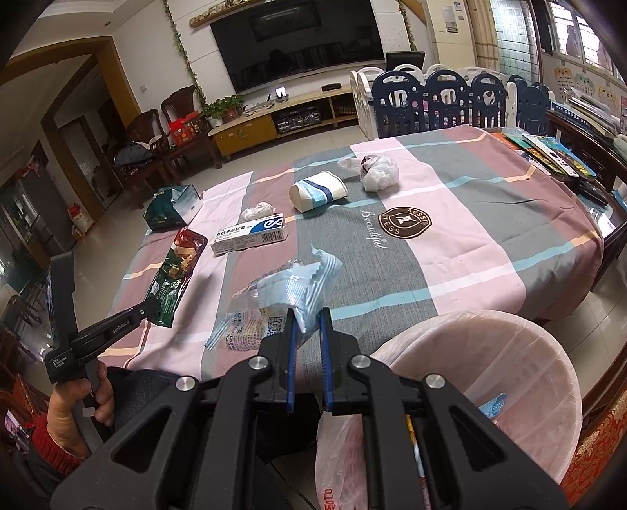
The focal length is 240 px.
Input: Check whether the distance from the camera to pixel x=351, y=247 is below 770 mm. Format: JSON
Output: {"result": true}
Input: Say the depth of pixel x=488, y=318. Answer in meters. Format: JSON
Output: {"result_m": 0.197}
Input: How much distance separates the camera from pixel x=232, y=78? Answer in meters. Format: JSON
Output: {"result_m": 1.989}
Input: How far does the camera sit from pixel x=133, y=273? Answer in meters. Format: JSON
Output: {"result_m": 0.454}
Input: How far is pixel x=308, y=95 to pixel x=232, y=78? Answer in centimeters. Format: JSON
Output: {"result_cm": 86.9}
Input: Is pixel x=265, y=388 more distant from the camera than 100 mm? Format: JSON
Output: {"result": false}
